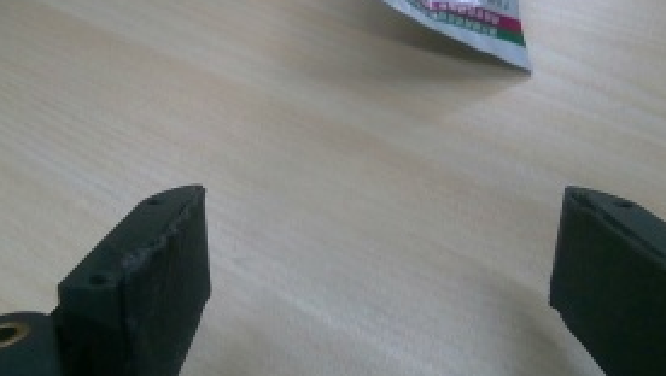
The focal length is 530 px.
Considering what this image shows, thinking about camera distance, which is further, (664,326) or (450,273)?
(450,273)

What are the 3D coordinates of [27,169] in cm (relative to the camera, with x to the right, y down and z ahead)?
(-8.4, -0.5, 14.3)

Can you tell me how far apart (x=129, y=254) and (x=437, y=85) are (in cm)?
10.9

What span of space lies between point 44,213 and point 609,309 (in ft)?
0.42

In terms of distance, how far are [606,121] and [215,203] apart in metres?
0.11

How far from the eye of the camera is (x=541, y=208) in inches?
5.07

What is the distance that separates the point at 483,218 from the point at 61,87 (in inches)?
5.10

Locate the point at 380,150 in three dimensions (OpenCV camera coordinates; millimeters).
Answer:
(13, -10, 141)

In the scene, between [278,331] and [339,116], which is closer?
[278,331]

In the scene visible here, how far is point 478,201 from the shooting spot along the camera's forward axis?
13.1 centimetres

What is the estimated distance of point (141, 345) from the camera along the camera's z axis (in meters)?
0.07

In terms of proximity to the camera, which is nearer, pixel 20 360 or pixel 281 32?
pixel 20 360

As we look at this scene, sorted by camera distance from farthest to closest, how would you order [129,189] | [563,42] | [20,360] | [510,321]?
1. [563,42]
2. [129,189]
3. [510,321]
4. [20,360]

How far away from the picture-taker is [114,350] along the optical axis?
6.4 cm

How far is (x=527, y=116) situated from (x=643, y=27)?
0.06m

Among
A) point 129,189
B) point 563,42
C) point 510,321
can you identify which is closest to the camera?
point 510,321

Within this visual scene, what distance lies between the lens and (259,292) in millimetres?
120

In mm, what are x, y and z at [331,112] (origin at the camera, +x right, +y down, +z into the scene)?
(0, -22, 149)

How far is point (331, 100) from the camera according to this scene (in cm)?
15.1

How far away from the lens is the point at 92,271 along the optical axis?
0.213ft

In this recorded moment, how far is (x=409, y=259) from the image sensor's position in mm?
123

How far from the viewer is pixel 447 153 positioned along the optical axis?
0.456 feet

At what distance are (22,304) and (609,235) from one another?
123 mm
